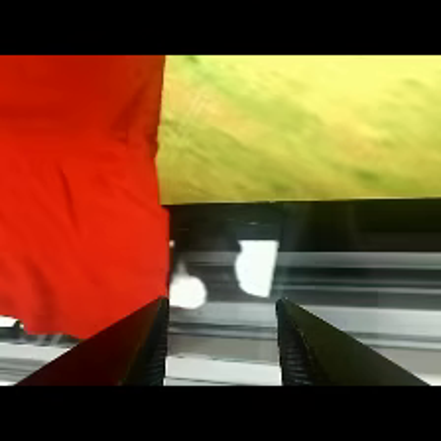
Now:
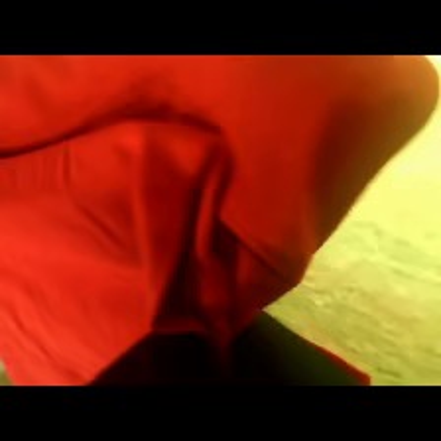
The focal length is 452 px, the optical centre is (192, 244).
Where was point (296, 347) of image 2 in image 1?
on the gripper
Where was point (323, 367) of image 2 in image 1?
on the gripper
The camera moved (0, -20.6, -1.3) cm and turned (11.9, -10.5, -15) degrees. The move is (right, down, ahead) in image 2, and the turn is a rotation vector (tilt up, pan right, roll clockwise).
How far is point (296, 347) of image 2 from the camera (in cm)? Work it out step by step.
In image 1: it moves with the camera, so can't triangulate
Estimated depth ~ 12.0 cm
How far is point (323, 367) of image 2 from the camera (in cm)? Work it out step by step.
In image 1: it moves with the camera, so can't triangulate
Estimated depth ~ 10.8 cm
